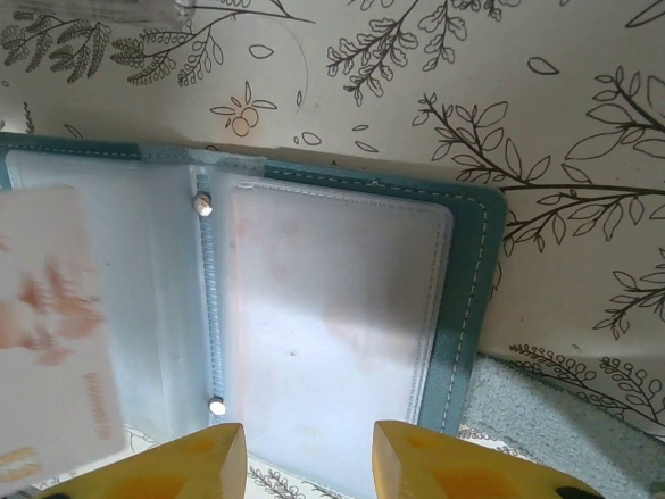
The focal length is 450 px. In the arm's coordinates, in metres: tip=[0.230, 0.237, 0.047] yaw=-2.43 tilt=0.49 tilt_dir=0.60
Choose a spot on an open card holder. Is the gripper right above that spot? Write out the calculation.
Open card holder: at (335, 330)
Going straight down, the gripper lands at: (359, 371)
Offset right in the picture: about -0.006 m
Offset up in the picture: about 0.011 m
Picture right, in the arm's axes = (cos(yaw), sin(yaw)) = (cos(-2.43), sin(-2.43)) = (-0.757, -0.653)
Picture up, in the arm's axes = (-sin(yaw), cos(yaw)) = (0.653, -0.757)
Move = offset right * picture right + offset up * picture up = -0.006 * (-0.757, -0.653) + 0.011 * (0.653, -0.757) = (0.012, -0.004) m
Goal = tip + move = (0.230, 0.237) + (0.012, -0.004) = (0.242, 0.233) m
Distance to move = sqrt(0.012^2 + (-0.004)^2) = 0.013 m
Lined up (within 0.02 m)? 0.013 < 0.02, so yes
